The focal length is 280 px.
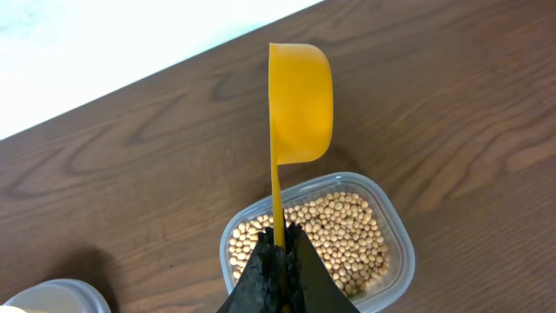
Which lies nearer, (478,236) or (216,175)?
(478,236)

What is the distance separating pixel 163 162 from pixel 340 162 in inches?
9.41

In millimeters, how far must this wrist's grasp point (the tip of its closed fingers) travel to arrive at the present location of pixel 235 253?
173

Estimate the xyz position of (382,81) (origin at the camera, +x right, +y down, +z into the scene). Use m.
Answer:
(0.148, -0.102, 0.386)

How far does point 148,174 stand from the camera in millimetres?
385

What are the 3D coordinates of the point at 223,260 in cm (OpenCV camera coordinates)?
(-4.6, 9.4, 25.1)

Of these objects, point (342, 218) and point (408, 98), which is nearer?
point (342, 218)

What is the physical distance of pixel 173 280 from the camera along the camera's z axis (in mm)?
324

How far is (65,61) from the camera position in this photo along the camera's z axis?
38.6 cm

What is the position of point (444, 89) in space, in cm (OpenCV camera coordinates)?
(22.2, -8.6, 36.7)

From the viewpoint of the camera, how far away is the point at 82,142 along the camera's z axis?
0.426m

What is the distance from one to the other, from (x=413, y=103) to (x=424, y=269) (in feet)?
0.661

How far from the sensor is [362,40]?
421mm

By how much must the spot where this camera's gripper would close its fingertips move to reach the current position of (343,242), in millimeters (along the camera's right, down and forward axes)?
(66, 49, 178)

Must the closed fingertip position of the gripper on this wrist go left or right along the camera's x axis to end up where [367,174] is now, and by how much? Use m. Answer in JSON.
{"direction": "right", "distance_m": 0.111}

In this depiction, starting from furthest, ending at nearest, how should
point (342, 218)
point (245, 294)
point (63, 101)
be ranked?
point (63, 101) → point (342, 218) → point (245, 294)

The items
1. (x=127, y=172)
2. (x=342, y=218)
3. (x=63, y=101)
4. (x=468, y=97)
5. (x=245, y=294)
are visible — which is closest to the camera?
(x=245, y=294)

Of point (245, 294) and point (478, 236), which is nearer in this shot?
point (245, 294)

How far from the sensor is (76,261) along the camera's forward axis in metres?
0.351

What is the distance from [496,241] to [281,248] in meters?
0.308

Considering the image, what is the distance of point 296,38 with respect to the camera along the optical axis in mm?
442

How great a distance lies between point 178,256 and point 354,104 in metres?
0.294

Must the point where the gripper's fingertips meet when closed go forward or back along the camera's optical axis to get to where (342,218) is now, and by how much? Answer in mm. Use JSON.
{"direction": "forward", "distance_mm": 183}

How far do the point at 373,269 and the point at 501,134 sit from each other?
23.0 cm

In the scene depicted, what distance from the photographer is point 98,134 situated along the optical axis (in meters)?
0.427

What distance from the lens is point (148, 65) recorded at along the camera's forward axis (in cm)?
44.3

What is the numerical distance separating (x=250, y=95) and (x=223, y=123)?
57mm
